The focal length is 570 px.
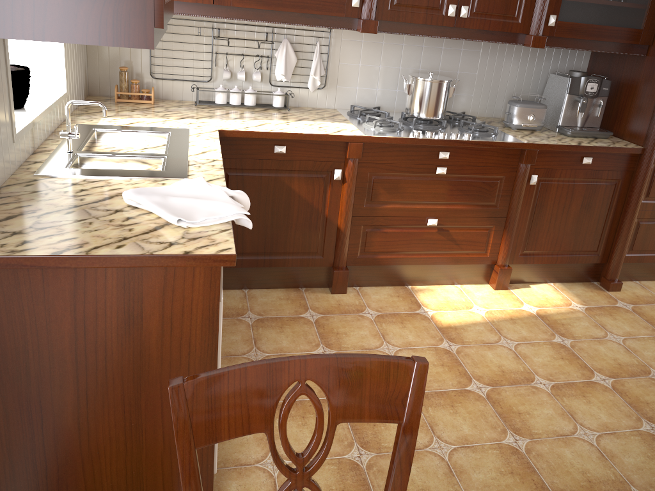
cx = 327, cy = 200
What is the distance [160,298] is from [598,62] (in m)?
2.96

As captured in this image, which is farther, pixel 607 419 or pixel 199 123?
pixel 199 123

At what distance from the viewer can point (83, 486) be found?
1.44 m

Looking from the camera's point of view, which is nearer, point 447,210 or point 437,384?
point 437,384

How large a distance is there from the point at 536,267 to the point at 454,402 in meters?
1.26

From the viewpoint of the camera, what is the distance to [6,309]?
1236mm

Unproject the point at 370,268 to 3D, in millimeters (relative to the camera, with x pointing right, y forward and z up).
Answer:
(221, 2889, -347)

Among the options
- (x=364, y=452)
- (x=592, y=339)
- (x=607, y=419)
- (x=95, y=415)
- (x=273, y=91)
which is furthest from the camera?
(x=273, y=91)

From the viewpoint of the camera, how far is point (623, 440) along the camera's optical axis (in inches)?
79.6

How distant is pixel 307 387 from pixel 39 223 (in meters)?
0.92

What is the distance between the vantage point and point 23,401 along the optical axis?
132 centimetres

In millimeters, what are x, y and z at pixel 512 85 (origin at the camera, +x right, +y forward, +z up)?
(1083, 3306, 672)

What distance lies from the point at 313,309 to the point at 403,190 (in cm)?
72

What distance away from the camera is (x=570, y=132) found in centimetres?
297

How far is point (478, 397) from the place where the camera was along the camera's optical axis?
2172 mm

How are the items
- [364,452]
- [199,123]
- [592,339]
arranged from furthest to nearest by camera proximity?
[592,339]
[199,123]
[364,452]

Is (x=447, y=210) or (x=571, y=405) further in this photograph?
(x=447, y=210)

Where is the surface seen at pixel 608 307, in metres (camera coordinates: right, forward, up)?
(1.48, 2.97, -0.56)

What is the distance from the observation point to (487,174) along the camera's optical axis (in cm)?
282

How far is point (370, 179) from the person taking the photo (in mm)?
2698

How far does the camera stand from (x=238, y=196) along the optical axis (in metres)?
1.65

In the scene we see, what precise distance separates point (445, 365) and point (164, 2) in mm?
1815

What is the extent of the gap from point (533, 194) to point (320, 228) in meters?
1.13
